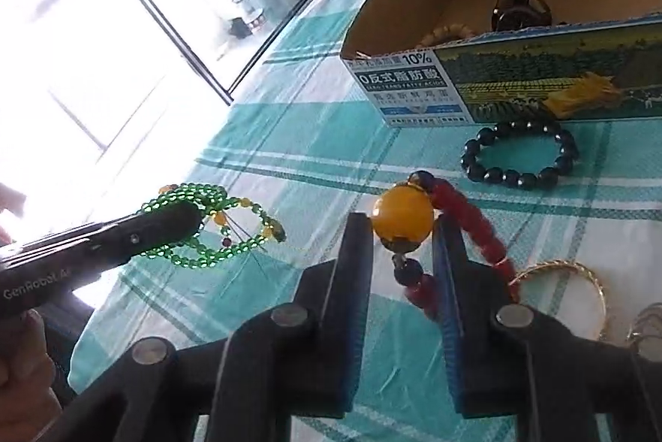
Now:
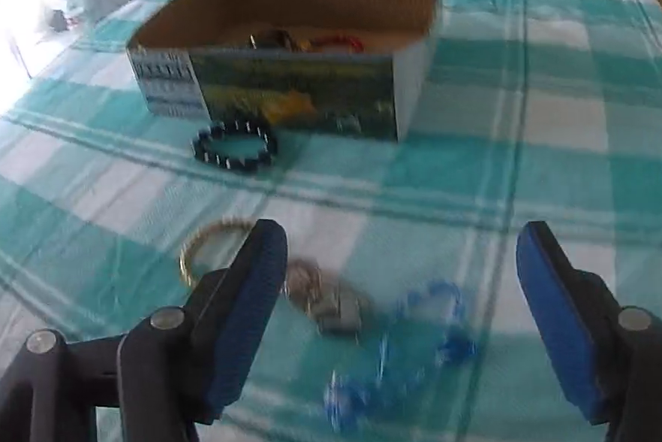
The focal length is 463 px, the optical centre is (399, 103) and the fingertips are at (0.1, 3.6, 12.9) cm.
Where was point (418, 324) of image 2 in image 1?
out of view
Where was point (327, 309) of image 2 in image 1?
out of view
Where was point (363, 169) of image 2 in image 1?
out of view
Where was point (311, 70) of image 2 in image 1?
[610, 42]
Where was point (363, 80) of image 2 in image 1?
out of view
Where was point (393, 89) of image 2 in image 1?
out of view
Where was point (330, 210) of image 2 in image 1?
out of view
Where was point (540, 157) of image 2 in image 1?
out of view
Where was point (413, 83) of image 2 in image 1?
out of view
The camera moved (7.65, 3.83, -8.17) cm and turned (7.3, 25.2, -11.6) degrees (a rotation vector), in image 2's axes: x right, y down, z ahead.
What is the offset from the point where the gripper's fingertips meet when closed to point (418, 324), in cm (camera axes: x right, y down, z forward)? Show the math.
In image 1: out of view, so can't triangulate
Depth by eye ≈ 25.1 cm
Right of the camera ≈ 1.1 cm
Down from the camera ≈ 13.0 cm
Offset = (right, down, depth) − fingertips = (1.1, 13.0, 25.1) − (0.1, 3.6, 12.9) = (1.0, 9.4, 12.2) cm
Would the fingertips close on that exact spot? no
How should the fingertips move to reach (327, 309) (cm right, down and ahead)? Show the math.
In image 1: out of view, so can't triangulate
Depth by eye ≈ 25.2 cm
Right of the camera ≈ -4.2 cm
Down from the camera ≈ 12.1 cm
Offset = (right, down, depth) − fingertips = (-4.2, 12.1, 25.2) − (0.1, 3.6, 12.9) = (-4.3, 8.5, 12.3) cm
Would the fingertips close on that exact spot? no
